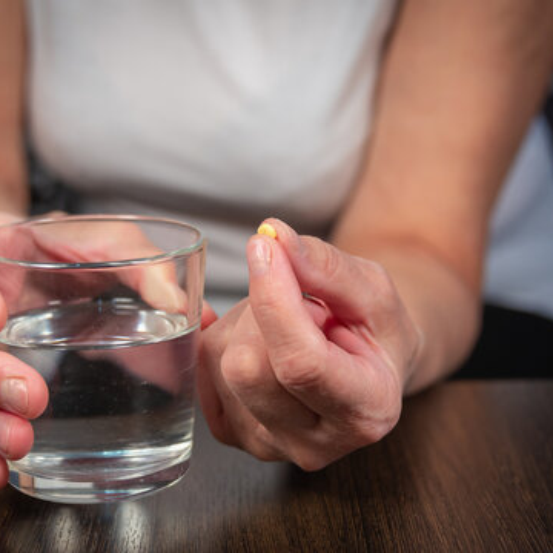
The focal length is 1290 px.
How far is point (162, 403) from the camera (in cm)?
45.5
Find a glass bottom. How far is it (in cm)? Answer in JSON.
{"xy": [96, 486], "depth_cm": 45.4}
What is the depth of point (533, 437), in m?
0.531
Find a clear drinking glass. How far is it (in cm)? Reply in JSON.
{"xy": [100, 347], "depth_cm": 44.0}
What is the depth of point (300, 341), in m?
0.414
